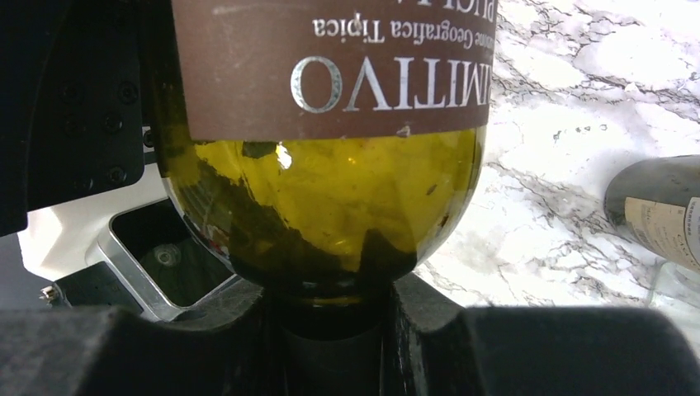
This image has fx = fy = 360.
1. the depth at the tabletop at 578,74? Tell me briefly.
Roughly 309 mm from the viewpoint.
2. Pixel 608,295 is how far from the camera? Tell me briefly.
It's about 314 mm away.
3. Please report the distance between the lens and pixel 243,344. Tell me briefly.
Maybe 63 mm.
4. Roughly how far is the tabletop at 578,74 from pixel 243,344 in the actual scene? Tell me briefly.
The distance is about 354 mm.
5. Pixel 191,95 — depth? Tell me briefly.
The depth is 63 mm.
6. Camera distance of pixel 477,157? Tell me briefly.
That's 83 mm.
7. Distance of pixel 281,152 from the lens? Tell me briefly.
Close to 62 mm.
